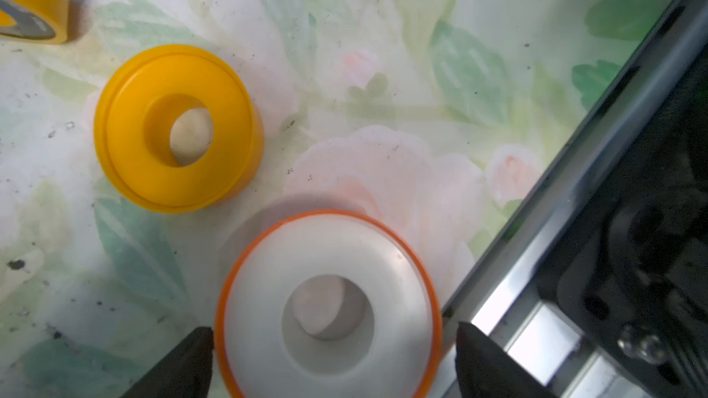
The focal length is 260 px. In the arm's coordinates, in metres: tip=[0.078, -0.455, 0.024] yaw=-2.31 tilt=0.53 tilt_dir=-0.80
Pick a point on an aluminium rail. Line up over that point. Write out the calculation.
Aluminium rail: at (575, 179)
Where the gripper would land: (332, 311)
Error right in the image ≈ 0.104 m
Error up in the image ≈ 0.051 m
Image right, in the arm's axes = (cos(yaw), sin(yaw)) = (cos(-2.31), sin(-2.31)) = (-0.674, -0.739)
Image up, in the arm's axes = (-sin(yaw), cos(yaw)) = (0.739, -0.674)
Move = error right × image right + error up × image up = 0.104 × (-0.674, -0.739) + 0.051 × (0.739, -0.674) = (-0.032, -0.111) m
Target = tip + move = (0.078, -0.455) + (-0.032, -0.111) = (0.046, -0.566) m
Length of the move = √((-0.032)² + (-0.111)²) = 0.116 m
Lined up before moving (within 0.02 m)? 0.116 ≥ 0.02, so no
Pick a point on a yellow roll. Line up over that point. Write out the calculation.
Yellow roll: at (177, 127)
Where the gripper would land: (332, 311)
Error right in the image ≈ -0.065 m
Error up in the image ≈ 0.071 m
Image right, in the arm's axes = (cos(yaw), sin(yaw)) = (cos(-2.31), sin(-2.31)) = (-0.674, -0.739)
Image up, in the arm's axes = (-sin(yaw), cos(yaw)) = (0.739, -0.674)
Move = error right × image right + error up × image up = -0.065 × (-0.674, -0.739) + 0.071 × (0.739, -0.674) = (0.096, 0.000) m
Target = tip + move = (0.078, -0.455) + (0.096, 0.000) = (0.174, -0.455) m
Length of the move = √(0.096² + 0.000²) = 0.096 m
Lined up before moving (within 0.02 m)? 0.096 ≥ 0.02, so no
